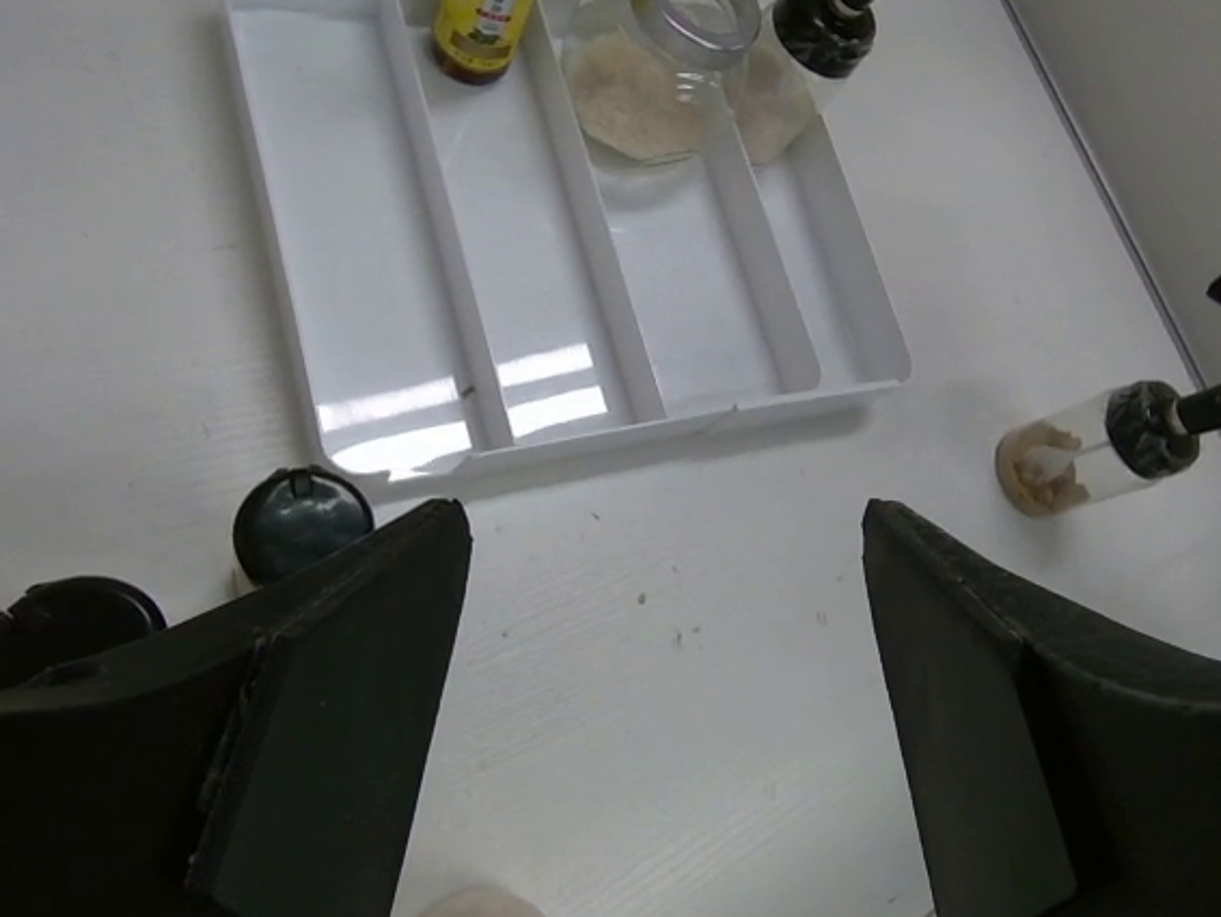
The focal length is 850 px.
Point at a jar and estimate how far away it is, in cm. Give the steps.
Pixel: (650, 57)
Edge pixels: (579, 8), (743, 90)
Size in pixels = √((743 - 579)² + (90 - 8)²) = 183 px
Physical size ≈ 9.8 cm
Depth = focal length · physical size / size in pixels = 850 · 9.8 / 183 = 45.5 cm
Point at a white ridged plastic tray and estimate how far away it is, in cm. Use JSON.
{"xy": [505, 298], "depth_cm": 43.2}
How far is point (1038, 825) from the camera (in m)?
0.076
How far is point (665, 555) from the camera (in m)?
0.428
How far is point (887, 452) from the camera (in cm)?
52.5
